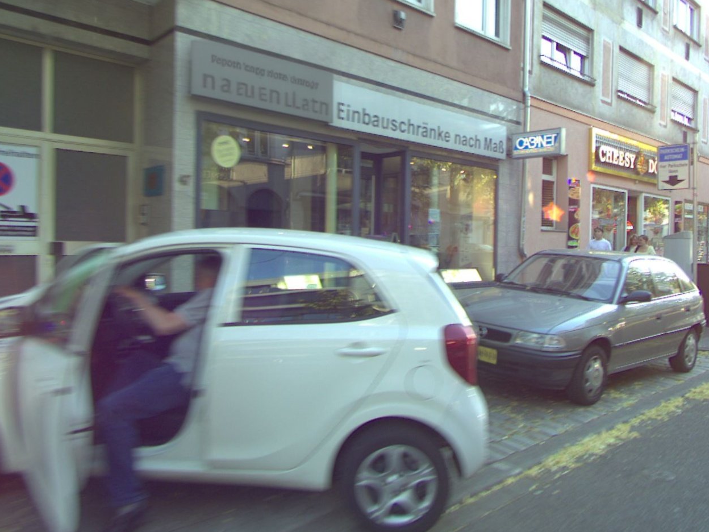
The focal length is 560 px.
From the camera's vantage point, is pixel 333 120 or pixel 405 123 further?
pixel 405 123

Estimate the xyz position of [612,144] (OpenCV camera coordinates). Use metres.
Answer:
(6.58, -2.99, 14.65)

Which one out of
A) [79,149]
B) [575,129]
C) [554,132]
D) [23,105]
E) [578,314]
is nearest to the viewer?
[578,314]

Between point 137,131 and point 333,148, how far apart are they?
287 cm

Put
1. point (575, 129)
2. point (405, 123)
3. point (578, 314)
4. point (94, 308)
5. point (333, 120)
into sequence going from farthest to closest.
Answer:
point (575, 129)
point (405, 123)
point (333, 120)
point (578, 314)
point (94, 308)

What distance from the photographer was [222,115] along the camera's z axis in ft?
23.1

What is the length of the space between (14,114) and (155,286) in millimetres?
3771

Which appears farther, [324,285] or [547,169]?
[547,169]

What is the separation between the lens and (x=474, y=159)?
1076 centimetres

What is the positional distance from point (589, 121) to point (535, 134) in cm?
368

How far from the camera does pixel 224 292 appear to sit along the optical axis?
2.91m

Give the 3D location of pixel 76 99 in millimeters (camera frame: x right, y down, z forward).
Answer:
(-3482, -2014, 6836)

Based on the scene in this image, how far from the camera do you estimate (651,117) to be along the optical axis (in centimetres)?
1680

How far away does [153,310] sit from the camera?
3786 millimetres

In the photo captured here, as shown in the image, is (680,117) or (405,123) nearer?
(405,123)

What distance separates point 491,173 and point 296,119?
5.21m

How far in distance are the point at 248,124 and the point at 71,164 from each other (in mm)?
2256

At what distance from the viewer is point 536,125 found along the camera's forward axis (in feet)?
40.5

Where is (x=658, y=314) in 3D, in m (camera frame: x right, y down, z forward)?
(3.25, 0.49, 6.23)

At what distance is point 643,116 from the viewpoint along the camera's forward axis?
1640cm

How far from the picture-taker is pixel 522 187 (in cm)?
1194

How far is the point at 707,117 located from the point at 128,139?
20.4m

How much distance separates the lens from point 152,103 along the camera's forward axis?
705 cm
